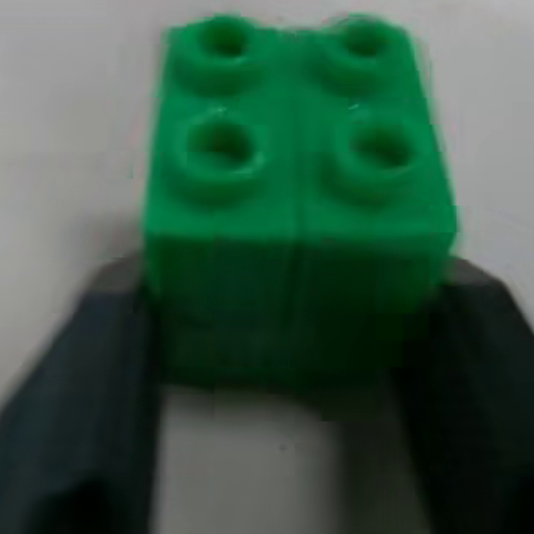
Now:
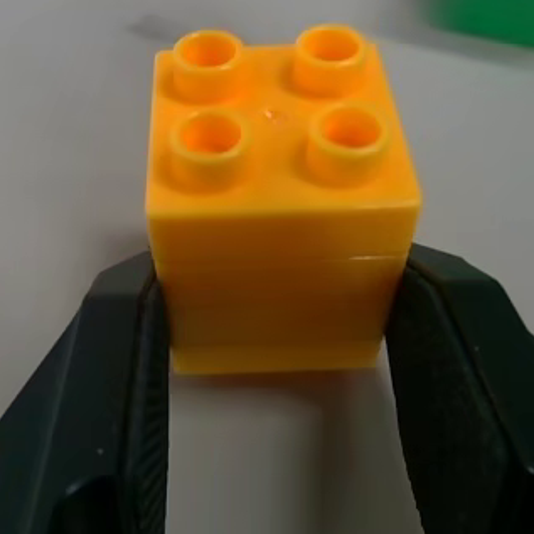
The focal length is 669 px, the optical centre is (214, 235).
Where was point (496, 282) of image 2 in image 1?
on the gripper
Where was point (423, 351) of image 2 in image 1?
on the gripper
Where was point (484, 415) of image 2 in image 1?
on the gripper
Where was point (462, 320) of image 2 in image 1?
on the gripper
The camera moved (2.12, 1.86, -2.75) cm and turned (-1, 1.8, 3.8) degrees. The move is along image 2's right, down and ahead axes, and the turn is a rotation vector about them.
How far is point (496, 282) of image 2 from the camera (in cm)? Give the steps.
In image 1: it moves with the camera, so can't triangulate
Estimated depth ≈ 7.8 cm
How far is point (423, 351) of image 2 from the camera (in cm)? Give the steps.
In image 1: it moves with the camera, so can't triangulate
Estimated depth ≈ 8.0 cm
